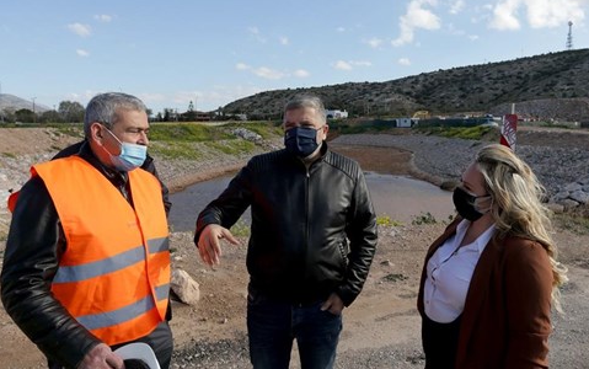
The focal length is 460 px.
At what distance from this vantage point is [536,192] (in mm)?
2310

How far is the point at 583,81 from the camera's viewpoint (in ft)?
203

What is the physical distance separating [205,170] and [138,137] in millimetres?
31366

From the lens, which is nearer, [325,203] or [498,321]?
[498,321]

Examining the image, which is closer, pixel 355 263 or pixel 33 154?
pixel 355 263

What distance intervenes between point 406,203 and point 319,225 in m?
18.2

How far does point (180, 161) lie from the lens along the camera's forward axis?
33685 millimetres

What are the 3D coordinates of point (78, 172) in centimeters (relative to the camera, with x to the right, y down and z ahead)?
(-100, -5, 219)

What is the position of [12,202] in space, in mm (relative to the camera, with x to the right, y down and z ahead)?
(-1313, 85, 2206)

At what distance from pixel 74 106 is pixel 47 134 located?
27.0m

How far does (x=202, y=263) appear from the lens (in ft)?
22.6

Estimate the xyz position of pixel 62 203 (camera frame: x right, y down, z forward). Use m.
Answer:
(-1.01, 0.08, 2.05)

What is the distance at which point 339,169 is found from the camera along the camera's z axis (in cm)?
291

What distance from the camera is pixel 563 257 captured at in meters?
7.25

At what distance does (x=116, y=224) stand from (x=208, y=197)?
21.8 meters

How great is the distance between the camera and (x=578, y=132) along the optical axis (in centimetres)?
2562

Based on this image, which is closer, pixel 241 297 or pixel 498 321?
pixel 498 321

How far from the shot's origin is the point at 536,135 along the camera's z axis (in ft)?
91.3

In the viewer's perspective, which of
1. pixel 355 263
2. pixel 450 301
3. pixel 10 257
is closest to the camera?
pixel 10 257

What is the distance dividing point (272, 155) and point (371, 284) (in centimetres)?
386

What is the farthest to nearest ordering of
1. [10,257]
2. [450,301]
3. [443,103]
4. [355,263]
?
[443,103] → [355,263] → [450,301] → [10,257]

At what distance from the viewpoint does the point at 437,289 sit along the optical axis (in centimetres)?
250

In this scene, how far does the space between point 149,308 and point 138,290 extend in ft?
0.45
